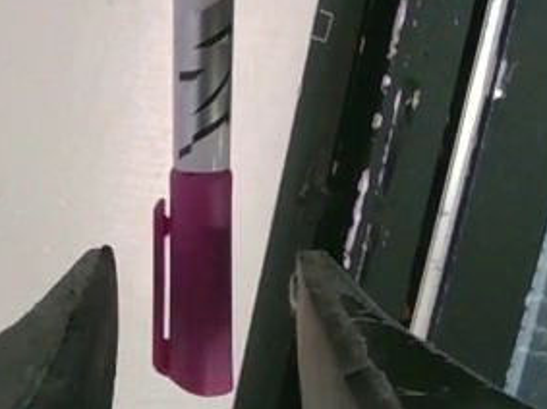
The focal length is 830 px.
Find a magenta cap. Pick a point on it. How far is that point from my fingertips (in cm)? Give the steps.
Where the fingertips would meet: pixel (208, 266), depth ≈ 14.9 cm
Magenta cap: pixel (192, 259), depth ≈ 14.5 cm
Forward = object depth - fingertip depth = 14.5 - 14.9 = -0.4 cm
Right of the fingertips ≈ -0.3 cm
Down from the fingertips ≈ -0.2 cm
Straight-line distance = √(forward² + right² + down²) = √((-0.4)² + (-0.3)² + (-0.2)²) = 0.5 cm
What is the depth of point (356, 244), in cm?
39.2
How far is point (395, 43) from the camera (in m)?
0.38
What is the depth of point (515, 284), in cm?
43.2
